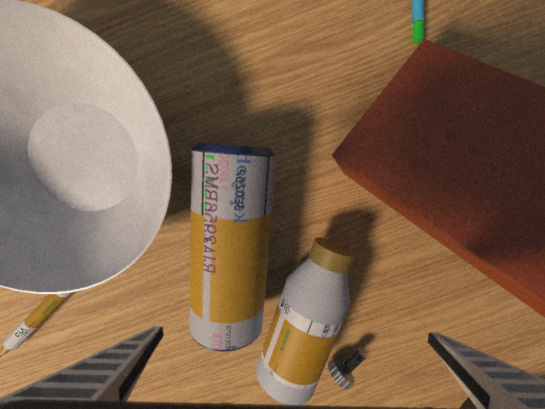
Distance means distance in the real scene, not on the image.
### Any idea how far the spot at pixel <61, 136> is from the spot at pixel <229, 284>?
0.16 m

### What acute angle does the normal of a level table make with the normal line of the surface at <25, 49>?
49°

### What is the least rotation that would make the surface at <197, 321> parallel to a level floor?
40°

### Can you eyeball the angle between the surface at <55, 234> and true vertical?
45°

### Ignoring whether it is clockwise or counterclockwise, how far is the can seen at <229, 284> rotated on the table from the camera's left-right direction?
86°

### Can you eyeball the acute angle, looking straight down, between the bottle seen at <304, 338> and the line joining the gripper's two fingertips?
74°

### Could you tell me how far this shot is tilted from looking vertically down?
12°

